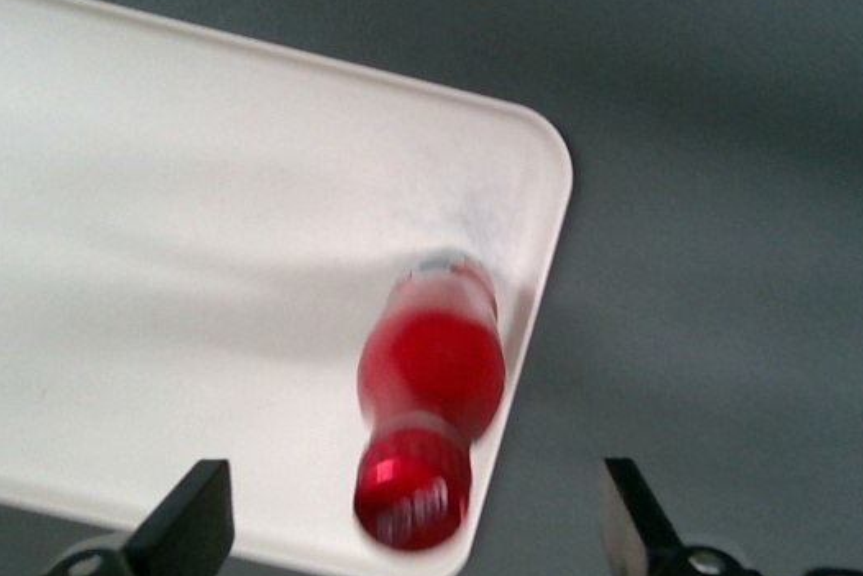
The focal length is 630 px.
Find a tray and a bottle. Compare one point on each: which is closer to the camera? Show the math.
Tray: pixel (163, 187), depth ≈ 31.3 cm
Bottle: pixel (427, 383), depth ≈ 19.0 cm
Depths: 19.0 < 31.3
Closer: bottle
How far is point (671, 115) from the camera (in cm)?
30.8
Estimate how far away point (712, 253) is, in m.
0.32
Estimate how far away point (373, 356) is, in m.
0.21
